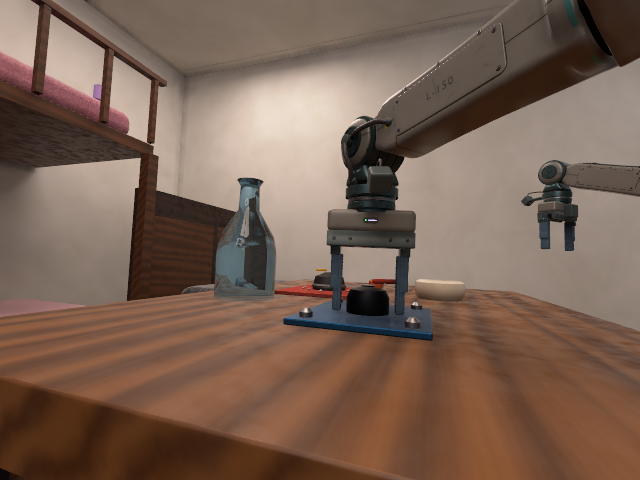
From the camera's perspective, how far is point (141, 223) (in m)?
1.605

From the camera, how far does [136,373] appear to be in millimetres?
195

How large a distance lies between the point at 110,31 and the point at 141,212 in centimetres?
187.7

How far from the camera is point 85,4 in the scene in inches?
89.89

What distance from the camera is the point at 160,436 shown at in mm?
142

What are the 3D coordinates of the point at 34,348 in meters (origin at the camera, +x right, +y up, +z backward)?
(-0.216, -0.082, -0.237)

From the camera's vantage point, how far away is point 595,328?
400mm

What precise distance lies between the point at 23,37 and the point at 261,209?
73.14 inches

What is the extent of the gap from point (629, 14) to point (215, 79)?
346.9cm

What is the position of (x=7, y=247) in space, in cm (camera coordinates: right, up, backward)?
(-187.7, -4.5, -187.7)

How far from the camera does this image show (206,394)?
169 mm

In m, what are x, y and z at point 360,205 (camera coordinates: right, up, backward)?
(0.051, 0.043, -0.393)

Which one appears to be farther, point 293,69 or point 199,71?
point 199,71

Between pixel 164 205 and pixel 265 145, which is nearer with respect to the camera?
pixel 164 205

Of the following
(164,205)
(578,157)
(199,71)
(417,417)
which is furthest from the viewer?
(199,71)

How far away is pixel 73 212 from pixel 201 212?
100.8 centimetres

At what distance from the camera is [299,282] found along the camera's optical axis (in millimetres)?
1015

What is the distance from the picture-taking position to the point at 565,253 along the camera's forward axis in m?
2.055

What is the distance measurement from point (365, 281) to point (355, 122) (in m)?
2.140

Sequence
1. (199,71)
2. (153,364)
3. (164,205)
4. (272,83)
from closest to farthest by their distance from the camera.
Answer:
(153,364) → (164,205) → (272,83) → (199,71)

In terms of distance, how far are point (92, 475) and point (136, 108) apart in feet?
10.459

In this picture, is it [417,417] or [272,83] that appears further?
[272,83]

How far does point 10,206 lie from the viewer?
74.33 inches
